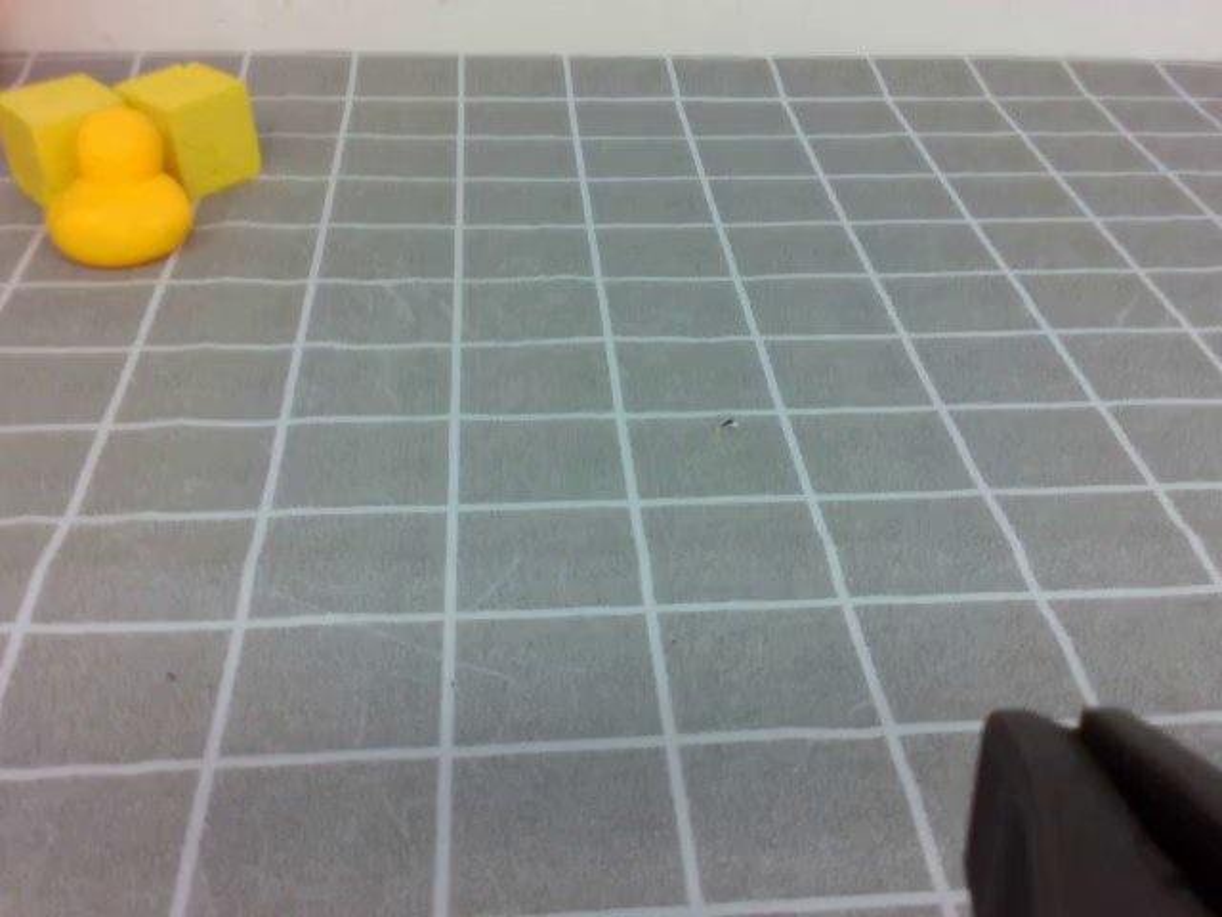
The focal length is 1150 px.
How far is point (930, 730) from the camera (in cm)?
26.9
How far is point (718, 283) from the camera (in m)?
0.419
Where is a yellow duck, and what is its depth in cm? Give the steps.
Pixel: (125, 214)
Opposite edges: (78, 128), (139, 261)
Apparent size = √((139 - 78)² + (261 - 128)²) = 146 px
True size ≈ 5.0 cm
Distance = focal length × true size / apparent size = 1150 × 5.0 / 146 = 39.4 cm
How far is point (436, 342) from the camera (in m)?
0.380
